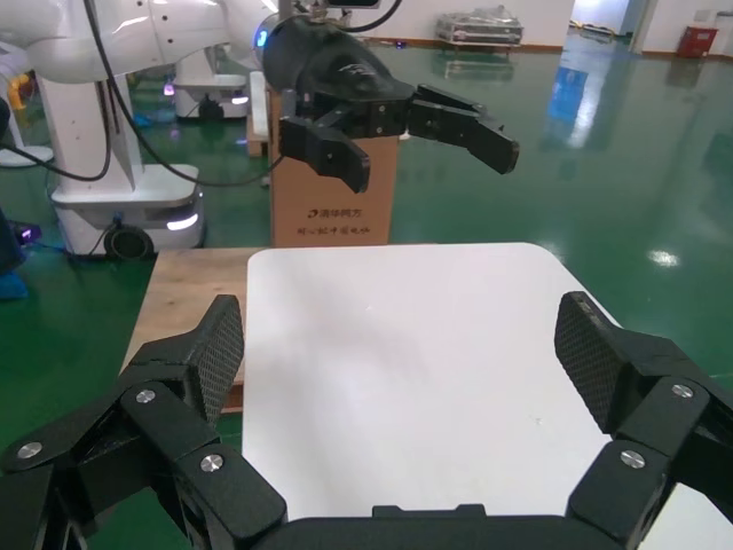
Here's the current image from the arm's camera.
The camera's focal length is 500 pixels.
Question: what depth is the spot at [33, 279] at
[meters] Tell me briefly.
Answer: Approximately 2.29 meters.

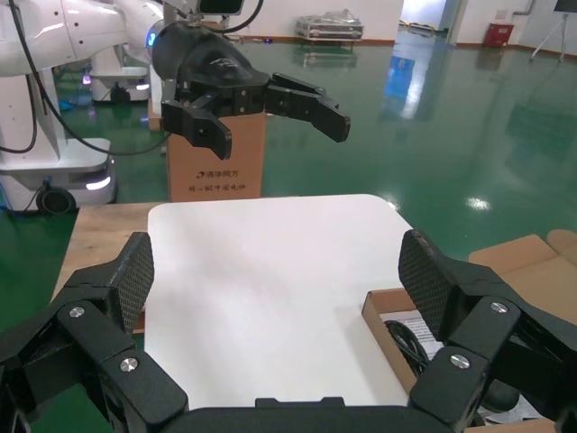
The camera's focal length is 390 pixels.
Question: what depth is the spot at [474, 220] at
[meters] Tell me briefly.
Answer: Approximately 2.57 meters.

